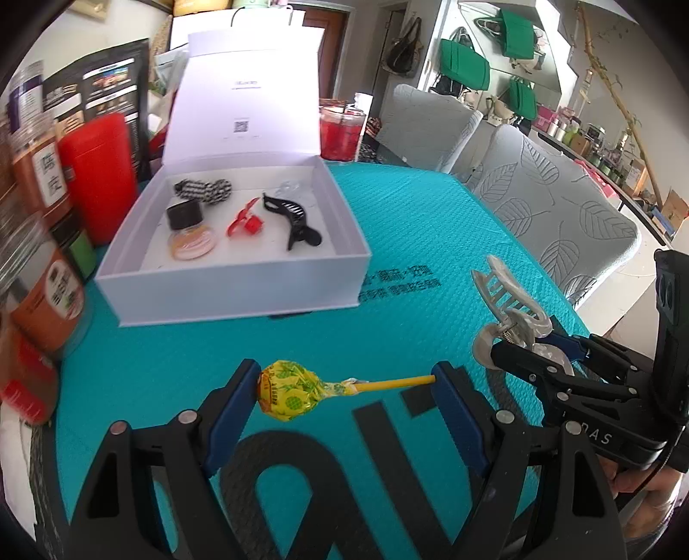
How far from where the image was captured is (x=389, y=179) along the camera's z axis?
0.425 meters

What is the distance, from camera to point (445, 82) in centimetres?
139.4

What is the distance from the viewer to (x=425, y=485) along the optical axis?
140mm

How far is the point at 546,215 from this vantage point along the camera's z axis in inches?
17.24

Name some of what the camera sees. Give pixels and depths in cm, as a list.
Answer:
- open white box (241,297): 19.3 cm
- black-capped bottle (190,228): 24.5 cm
- teal counter (409,224): 34.9 cm
- checkered bow (203,190): 26.3 cm
- yellow-wrapped lollipop (297,390): 10.0 cm
- red clip (246,224): 26.3 cm

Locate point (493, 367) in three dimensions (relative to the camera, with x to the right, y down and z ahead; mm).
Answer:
(109, 55, 164)

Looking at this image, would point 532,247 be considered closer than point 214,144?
No

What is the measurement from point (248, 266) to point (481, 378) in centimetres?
21.4

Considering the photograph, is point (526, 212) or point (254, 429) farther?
point (526, 212)

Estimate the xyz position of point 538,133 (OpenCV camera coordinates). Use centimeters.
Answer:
(124.5, -100.1, 110.3)

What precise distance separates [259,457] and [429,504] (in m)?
0.119

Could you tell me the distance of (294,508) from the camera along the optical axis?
119 mm

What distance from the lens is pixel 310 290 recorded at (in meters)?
0.208

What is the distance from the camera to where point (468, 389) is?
0.086 metres

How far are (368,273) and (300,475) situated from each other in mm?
196

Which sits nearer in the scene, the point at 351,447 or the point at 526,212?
the point at 351,447

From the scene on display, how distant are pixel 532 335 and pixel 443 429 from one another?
0.312ft

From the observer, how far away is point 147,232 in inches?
9.11
